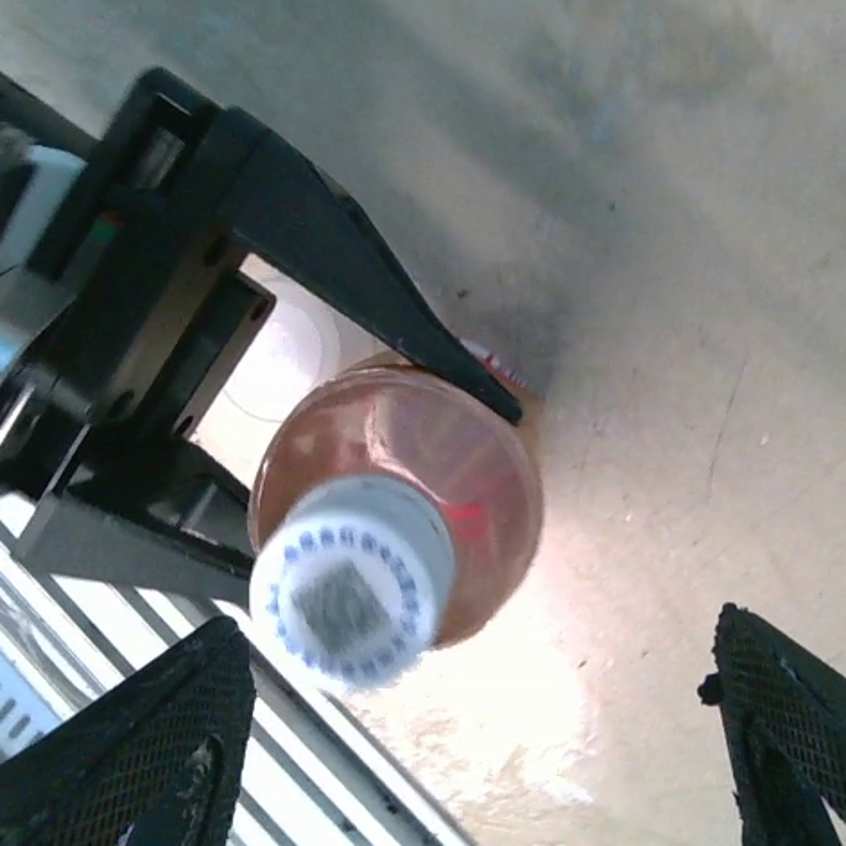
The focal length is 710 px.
A grasp on the white cap at (353, 578) requires a jaw opening of about 3 cm.
Seen from the camera, the white cap at (353, 578) lies at a depth of 11 cm.
